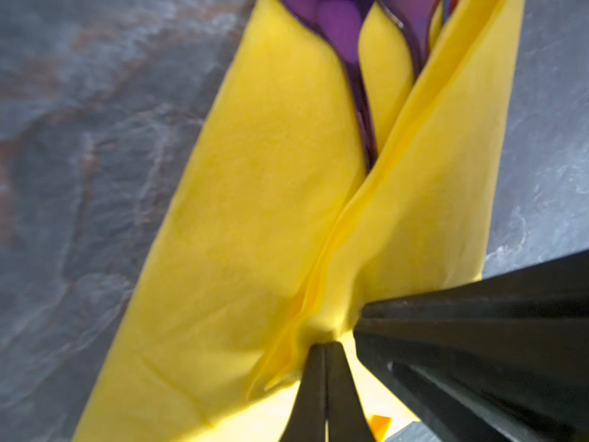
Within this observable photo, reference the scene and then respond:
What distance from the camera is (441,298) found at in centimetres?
7.4

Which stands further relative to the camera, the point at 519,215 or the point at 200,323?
the point at 519,215

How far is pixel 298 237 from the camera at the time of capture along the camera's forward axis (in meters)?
0.074

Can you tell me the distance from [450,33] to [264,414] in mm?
130

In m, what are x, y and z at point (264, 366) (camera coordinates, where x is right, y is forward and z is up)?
(-0.009, 0.085, -0.045)

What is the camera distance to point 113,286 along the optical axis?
0.067 m

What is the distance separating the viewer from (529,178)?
0.339 feet

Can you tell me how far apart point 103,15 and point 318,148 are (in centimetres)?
4.8

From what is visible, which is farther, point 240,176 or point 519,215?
point 519,215

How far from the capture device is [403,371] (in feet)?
0.255

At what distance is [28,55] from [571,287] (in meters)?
0.122

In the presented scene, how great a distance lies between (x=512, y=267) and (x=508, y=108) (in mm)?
84

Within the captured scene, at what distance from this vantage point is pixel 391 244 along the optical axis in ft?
0.268

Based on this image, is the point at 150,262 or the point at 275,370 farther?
the point at 275,370

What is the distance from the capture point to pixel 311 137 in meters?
0.065

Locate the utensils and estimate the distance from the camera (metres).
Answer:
(339, 27), 0.058 metres

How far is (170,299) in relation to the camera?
6.9 centimetres

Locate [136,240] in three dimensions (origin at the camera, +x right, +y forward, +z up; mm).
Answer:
(-38, 64, -4)
